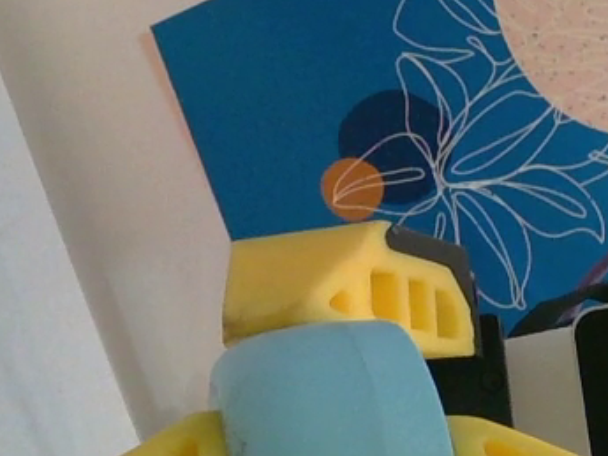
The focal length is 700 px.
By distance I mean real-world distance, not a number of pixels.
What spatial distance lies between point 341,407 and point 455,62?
23.69 inches

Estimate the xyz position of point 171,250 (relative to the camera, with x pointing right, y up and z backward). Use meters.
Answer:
(-0.134, -0.023, -0.714)

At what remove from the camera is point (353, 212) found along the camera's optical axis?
673 mm

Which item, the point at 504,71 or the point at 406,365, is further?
the point at 504,71

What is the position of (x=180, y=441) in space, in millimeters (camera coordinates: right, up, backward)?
(-15, -27, -89)

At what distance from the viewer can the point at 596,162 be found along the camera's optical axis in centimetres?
62.3

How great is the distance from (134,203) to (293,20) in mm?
245

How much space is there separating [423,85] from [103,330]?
16.25 inches

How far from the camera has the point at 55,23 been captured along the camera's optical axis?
0.722 meters

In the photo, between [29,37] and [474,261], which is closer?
[474,261]

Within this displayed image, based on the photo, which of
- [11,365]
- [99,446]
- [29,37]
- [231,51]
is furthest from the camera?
[29,37]

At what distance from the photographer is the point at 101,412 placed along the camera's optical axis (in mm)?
612

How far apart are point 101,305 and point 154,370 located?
3.45 inches

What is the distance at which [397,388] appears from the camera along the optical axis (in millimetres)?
86

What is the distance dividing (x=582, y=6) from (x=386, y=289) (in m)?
0.577

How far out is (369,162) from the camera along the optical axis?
665 millimetres

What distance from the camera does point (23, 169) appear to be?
2.082ft

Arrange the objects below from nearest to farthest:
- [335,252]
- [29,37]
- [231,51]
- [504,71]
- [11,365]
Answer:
[335,252]
[11,365]
[504,71]
[231,51]
[29,37]

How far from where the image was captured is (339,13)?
2.165 ft

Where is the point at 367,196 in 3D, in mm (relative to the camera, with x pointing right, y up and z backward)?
(62, 31, -668)

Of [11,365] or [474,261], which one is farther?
[474,261]

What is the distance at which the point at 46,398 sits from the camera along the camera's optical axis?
1.816 ft
